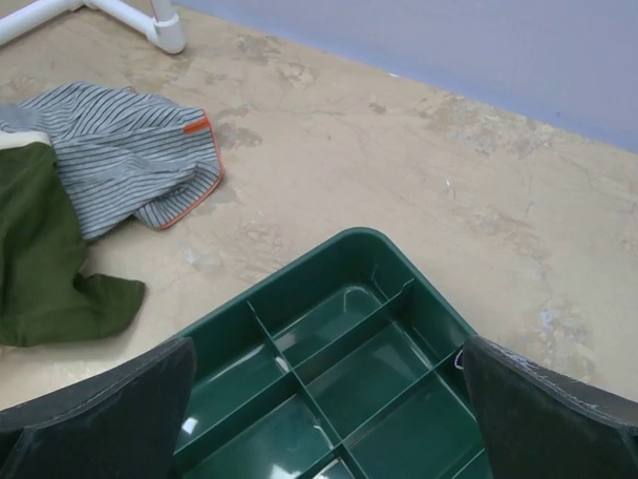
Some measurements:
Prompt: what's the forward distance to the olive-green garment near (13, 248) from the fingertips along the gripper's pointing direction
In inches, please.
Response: 7.7 inches along the approach axis.

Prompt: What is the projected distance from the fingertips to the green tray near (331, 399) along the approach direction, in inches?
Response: About 4.0 inches along the axis.

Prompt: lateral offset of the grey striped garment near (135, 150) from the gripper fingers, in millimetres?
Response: Probably 212 millimetres to the left.

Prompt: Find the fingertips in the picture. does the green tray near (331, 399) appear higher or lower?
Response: The green tray near (331, 399) is lower in the picture.

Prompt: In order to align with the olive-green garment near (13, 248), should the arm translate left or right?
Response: Pretty sure it's left.

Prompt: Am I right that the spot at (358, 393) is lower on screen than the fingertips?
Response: Yes.

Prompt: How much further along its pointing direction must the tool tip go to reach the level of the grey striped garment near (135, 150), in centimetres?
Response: Approx. 35.1 centimetres.

